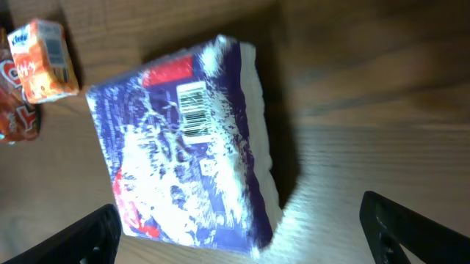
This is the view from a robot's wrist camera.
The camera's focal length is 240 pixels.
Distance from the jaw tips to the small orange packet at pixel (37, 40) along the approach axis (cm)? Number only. 17.1
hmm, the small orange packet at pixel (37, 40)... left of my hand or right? left
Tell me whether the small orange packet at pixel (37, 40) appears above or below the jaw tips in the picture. above
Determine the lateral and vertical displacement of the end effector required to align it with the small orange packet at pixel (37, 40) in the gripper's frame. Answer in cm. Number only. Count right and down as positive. -19.1, -5.6
